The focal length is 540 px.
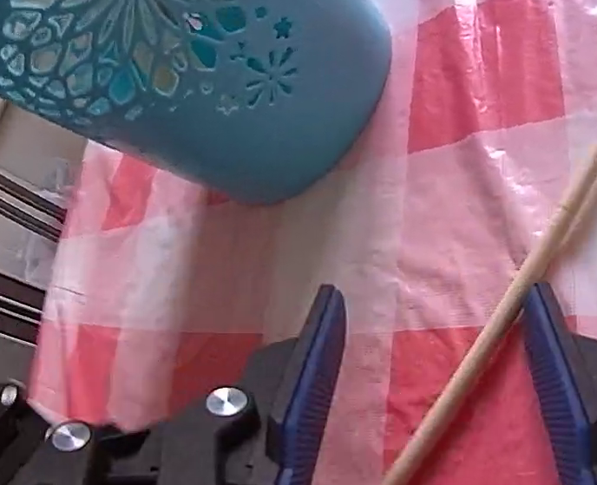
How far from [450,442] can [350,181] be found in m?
0.093

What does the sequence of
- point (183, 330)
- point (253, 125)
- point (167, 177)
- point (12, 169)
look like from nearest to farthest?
point (253, 125) < point (183, 330) < point (167, 177) < point (12, 169)

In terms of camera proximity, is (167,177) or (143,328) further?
(167,177)

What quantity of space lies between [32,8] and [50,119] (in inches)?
1.94

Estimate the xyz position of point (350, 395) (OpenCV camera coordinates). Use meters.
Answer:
(0.013, 0.045, 0.152)

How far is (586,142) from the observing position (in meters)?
0.122

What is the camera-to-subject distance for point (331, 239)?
0.179 meters

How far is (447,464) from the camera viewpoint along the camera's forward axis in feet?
0.406

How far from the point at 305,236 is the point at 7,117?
3.806 ft

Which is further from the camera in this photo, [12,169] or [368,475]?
[12,169]

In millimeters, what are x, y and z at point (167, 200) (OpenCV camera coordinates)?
(-68, -20, 269)

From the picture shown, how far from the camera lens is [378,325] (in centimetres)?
15.3

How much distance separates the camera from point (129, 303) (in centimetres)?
26.4

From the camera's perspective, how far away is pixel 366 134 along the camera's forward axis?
0.184 metres

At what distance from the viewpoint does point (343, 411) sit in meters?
0.152

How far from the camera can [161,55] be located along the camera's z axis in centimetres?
13.6

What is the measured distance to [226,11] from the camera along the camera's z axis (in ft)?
0.448

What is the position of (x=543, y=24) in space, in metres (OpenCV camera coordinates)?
(0.075, -0.068, 0.143)

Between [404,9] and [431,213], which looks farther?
[404,9]

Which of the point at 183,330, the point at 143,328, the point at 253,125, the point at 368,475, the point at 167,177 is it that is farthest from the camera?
the point at 167,177

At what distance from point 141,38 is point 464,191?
0.100 m

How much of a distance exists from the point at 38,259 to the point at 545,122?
955 millimetres

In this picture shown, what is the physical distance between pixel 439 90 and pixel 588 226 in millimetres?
73
